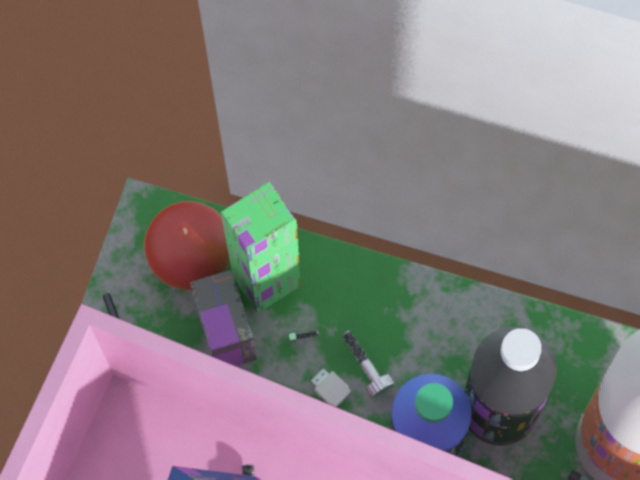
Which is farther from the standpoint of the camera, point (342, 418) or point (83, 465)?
point (83, 465)

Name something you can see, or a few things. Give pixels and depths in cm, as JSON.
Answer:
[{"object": "box", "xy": [224, 319], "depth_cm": 161.5}, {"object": "plug", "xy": [330, 388], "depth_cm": 166.6}]

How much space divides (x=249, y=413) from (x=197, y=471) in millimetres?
82

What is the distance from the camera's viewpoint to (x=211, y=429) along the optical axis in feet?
5.458

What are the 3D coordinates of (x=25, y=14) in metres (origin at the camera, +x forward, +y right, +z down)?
(2.503, -0.388, -0.297)

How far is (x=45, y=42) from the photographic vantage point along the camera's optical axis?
249.0 centimetres

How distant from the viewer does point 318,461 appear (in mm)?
1654

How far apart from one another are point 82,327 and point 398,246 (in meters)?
0.929

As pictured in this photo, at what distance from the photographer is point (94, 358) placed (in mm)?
1583

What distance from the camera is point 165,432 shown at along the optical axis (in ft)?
5.457

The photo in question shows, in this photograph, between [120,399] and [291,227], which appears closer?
[291,227]

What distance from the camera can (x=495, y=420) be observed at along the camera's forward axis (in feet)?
5.154

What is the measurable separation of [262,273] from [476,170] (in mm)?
532

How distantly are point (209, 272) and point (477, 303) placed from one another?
0.796ft

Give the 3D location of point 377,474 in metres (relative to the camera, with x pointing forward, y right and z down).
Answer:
(1.611, 0.049, 0.199)

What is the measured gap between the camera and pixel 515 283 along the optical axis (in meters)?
2.384

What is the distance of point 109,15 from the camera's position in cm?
250.1
